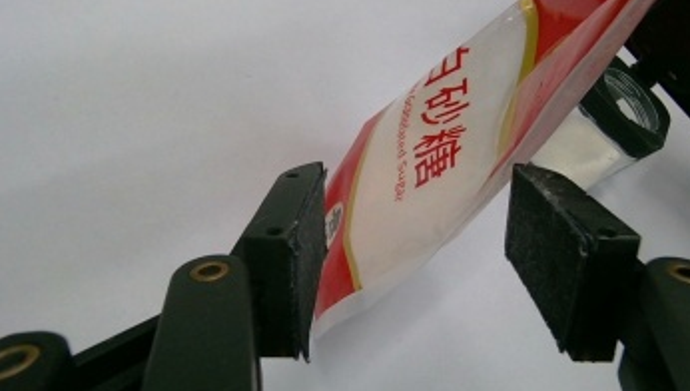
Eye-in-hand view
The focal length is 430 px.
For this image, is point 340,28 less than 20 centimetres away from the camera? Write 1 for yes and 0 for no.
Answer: 0
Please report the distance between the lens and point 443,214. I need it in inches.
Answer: 5.6
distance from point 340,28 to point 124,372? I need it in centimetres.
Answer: 30.0
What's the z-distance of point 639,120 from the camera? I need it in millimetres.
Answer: 310
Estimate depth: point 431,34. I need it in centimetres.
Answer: 37.3
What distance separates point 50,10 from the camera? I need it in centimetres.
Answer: 23.7
